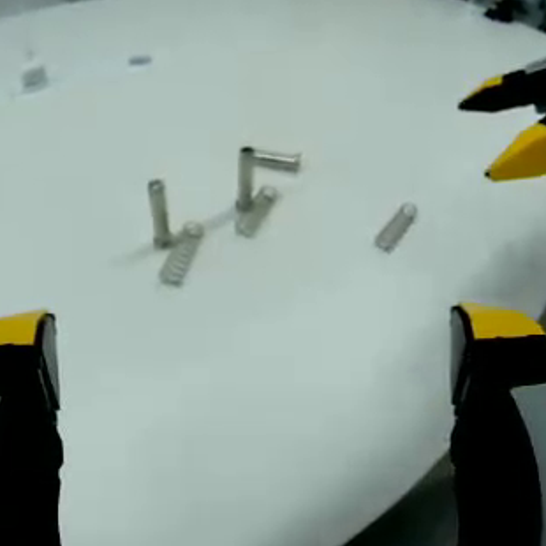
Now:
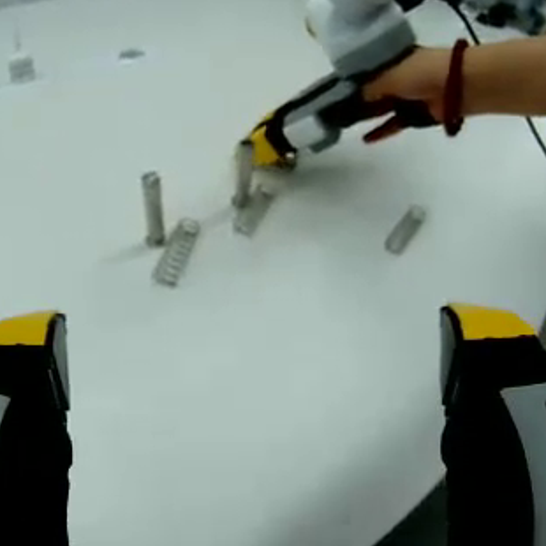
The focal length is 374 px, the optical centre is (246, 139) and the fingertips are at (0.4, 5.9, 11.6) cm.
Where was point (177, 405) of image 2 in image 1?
[178, 397]
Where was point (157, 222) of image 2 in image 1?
[163, 226]
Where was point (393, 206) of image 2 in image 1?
[390, 206]
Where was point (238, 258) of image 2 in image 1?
[240, 258]
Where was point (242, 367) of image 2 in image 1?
[240, 361]
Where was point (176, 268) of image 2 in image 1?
[181, 268]
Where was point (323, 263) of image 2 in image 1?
[321, 262]
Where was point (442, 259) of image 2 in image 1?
[435, 256]
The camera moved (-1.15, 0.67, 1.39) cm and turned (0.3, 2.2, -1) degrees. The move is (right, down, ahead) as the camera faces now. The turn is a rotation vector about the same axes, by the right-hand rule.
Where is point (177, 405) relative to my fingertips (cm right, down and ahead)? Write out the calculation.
In image 1: (178, 397)
Lens distortion: significant, but it mostly cancels in the depth
With the camera's turn undone = (178, 397) rotated by (-0.3, -2.2, 1) degrees = (158, 401)
Parallax in x = 158 − 177 = -19 px
Pixels from centre = 158 − 246 = -88 px
Depth = (focal length × move right − pixels from centre × move ahead) / parallax = (374 × (-1.15) − (-88) × 1.39) / (-19) = (-430.1 − (-122.32)) / (-19) = -307.78 / (-19) = 16.2 cm
Right of the camera ≈ -3.8 cm
Down from the camera ≈ 14.4 cm
Offset = (right, down, depth) − fingertips = (-3.8, 14.4, 16.2) − (0.4, 5.9, 11.6) = (-4.2, 8.5, 4.6) cm
Between the fingers? no
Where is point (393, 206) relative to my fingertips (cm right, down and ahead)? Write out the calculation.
In image 1: (390, 206)
Lens distortion: small
With the camera's turn undone = (390, 206) rotated by (-0.3, -2.2, 1) degrees = (373, 209)
Parallax in x = 373 − 393 = -20 px
Pixels from centre = 373 − 246 = 127 px
Depth = (focal length × move right − pixels from centre × move ahead) / parallax = (374 × (-1.15) − 127 × 1.39) / (-20) = (-430.1 − 176.53) / (-20) = -606.63 / (-20) = 30.3 cm
Right of the camera ≈ 12.8 cm
Down from the camera ≈ 5.9 cm
Offset = (right, down, depth) − fingertips = (12.8, 5.9, 30.3) − (0.4, 5.9, 11.6) = (12.4, 0.0, 18.7) cm
Between the fingers? no
